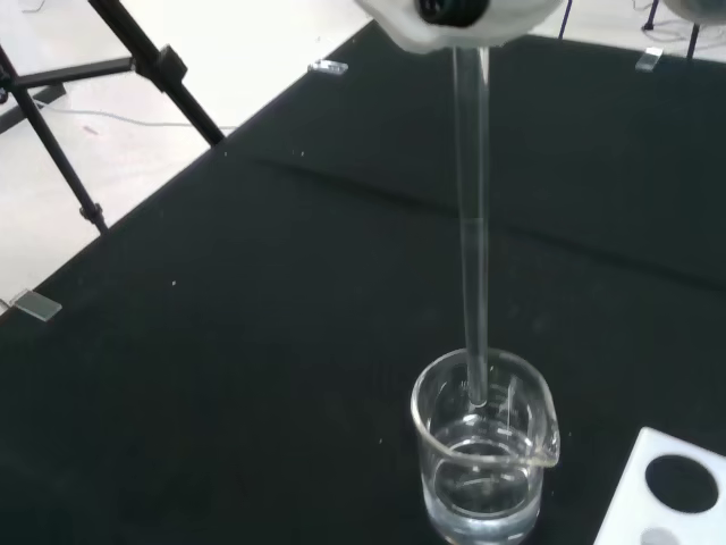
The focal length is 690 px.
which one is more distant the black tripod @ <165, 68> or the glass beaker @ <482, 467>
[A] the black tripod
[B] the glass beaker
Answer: [A] the black tripod
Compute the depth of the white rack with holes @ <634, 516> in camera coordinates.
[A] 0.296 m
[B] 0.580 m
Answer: [A] 0.296 m
